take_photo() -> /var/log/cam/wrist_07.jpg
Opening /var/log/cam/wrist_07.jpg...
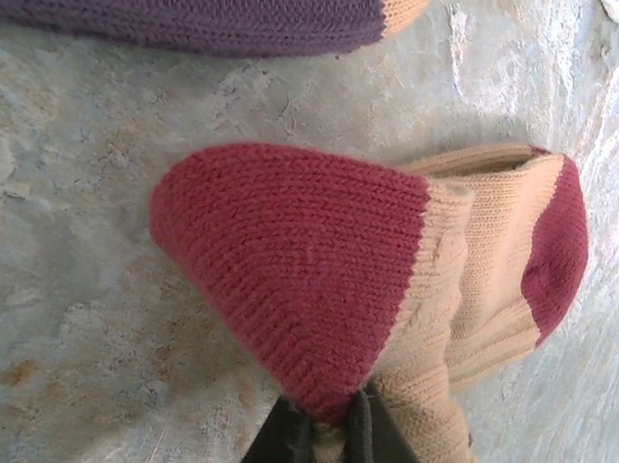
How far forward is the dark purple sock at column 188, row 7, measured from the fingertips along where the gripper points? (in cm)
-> 1.3 cm
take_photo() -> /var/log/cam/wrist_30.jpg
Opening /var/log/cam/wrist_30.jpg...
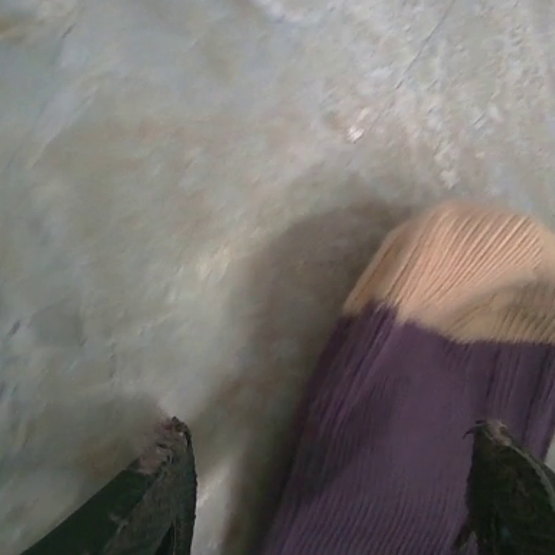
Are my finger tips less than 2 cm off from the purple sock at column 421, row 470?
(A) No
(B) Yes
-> A
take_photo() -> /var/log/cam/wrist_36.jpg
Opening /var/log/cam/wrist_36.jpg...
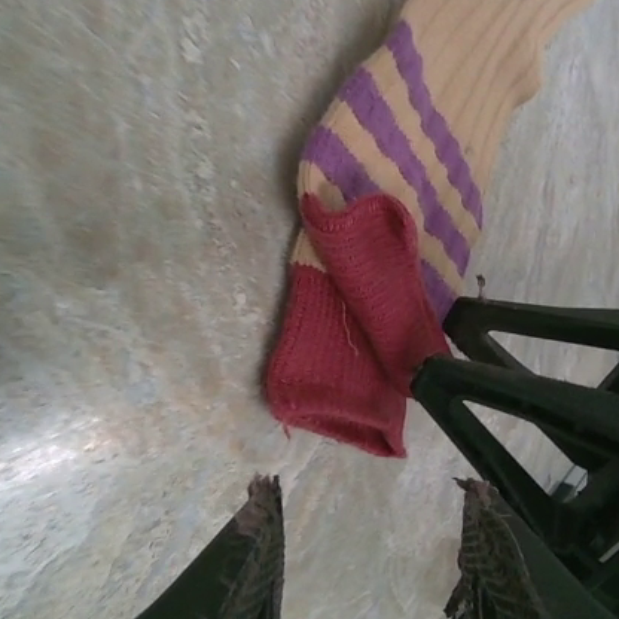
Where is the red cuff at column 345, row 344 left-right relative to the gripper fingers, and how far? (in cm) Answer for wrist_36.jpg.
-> left: 0.8 cm
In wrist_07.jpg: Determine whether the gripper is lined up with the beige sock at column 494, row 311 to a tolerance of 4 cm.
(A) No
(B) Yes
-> A
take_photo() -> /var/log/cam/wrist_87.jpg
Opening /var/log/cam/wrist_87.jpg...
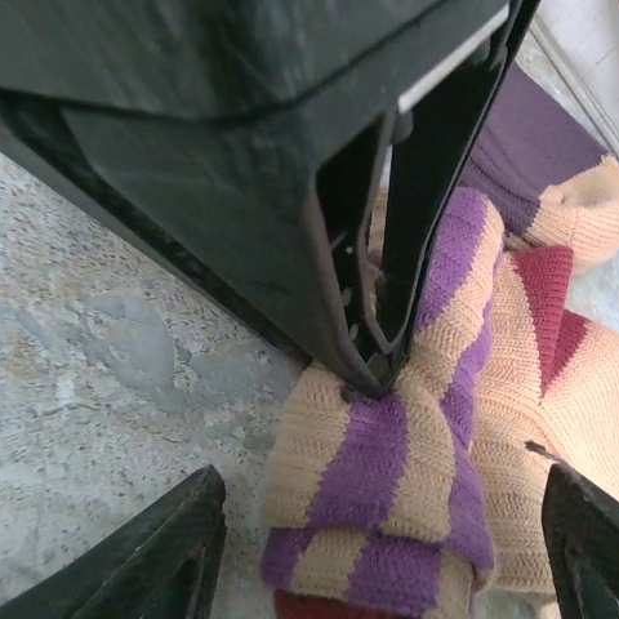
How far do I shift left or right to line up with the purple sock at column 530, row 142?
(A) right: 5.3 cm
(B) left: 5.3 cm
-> A
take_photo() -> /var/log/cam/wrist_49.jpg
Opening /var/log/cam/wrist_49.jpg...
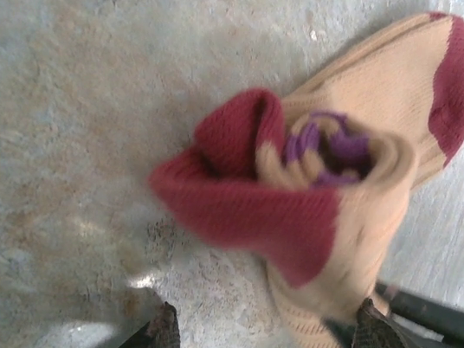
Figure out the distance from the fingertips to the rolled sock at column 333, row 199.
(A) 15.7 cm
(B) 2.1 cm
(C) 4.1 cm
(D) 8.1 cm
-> C
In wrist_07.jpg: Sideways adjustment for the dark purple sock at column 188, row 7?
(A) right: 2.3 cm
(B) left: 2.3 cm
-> B
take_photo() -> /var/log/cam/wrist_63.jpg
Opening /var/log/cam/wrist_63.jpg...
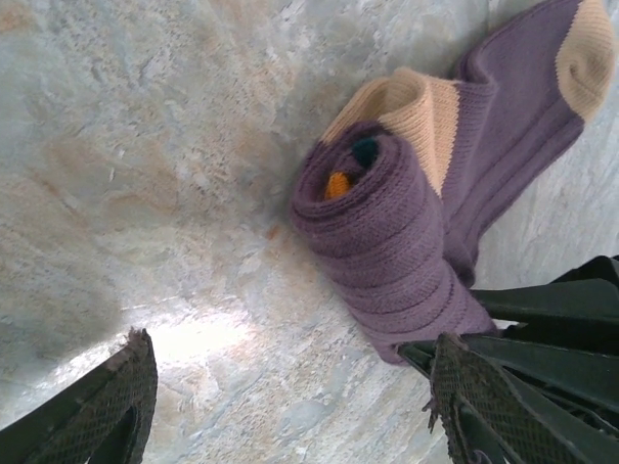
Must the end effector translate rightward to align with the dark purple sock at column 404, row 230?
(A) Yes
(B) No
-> A
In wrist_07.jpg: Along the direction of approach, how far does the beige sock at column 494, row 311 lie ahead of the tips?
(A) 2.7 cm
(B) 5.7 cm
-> B
